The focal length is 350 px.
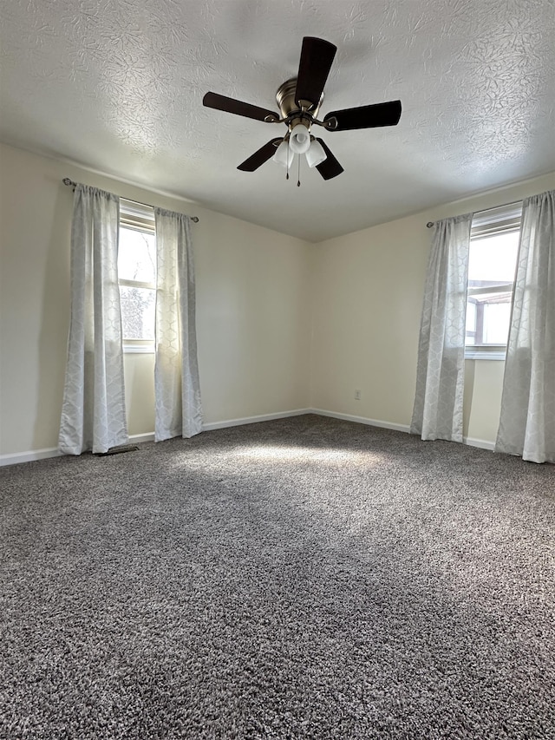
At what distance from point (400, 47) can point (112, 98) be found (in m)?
1.67

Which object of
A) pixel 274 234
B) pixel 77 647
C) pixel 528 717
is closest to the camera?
pixel 528 717

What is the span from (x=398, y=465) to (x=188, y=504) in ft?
5.43

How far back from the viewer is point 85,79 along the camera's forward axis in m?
1.96

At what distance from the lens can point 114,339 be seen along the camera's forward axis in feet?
10.1

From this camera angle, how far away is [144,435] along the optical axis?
3.42m

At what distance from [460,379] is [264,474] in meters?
2.15

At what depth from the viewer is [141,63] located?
6.09 feet

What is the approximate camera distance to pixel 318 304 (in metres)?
4.95

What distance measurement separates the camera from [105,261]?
9.85 feet

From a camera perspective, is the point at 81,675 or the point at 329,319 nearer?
the point at 81,675

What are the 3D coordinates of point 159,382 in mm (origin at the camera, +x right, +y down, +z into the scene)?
(-1153, 118, 3369)

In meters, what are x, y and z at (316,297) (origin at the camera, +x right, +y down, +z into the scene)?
(0.56, -1.05, 4.98)

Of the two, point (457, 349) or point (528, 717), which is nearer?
point (528, 717)

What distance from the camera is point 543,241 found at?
9.52ft

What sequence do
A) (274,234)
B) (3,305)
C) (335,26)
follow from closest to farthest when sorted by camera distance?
(335,26) → (3,305) → (274,234)

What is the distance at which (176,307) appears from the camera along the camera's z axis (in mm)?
3490

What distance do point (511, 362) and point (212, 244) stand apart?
3.20m

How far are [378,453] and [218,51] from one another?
2.97m

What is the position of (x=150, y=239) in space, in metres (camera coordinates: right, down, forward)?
(-1.27, -1.31, 3.46)

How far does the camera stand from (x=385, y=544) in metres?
1.62

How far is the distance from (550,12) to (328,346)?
3577 millimetres

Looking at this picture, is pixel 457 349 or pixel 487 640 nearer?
pixel 487 640
